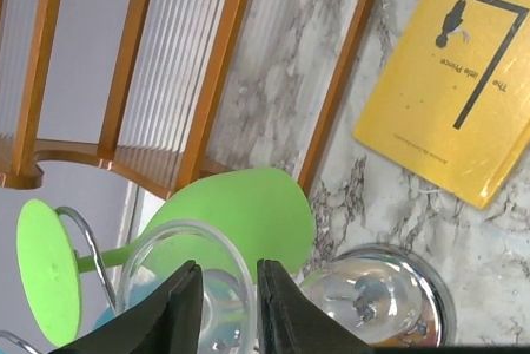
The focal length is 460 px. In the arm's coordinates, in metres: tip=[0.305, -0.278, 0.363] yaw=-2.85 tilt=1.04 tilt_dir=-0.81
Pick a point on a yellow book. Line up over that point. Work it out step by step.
Yellow book: at (518, 2)
Going straight down, the gripper lands at: (246, 267)
Offset right in the picture: about 0.046 m
Offset up in the picture: about 0.194 m
Picture right, in the arm's axes = (cos(yaw), sin(yaw)) = (cos(-2.85), sin(-2.85)) = (-0.958, -0.287)
Picture up, in the arm's axes = (-sin(yaw), cos(yaw)) = (0.287, -0.958)
Move = offset right * picture right + offset up * picture up = 0.046 * (-0.958, -0.287) + 0.194 * (0.287, -0.958) = (0.012, -0.199) m
Goal = tip + move = (0.305, -0.278) + (0.012, -0.199) = (0.317, -0.477) m
Distance to move = sqrt(0.012^2 + (-0.199)^2) = 0.199 m
Lined up before moving (within 0.02 m)? 0.199 >= 0.02, so no
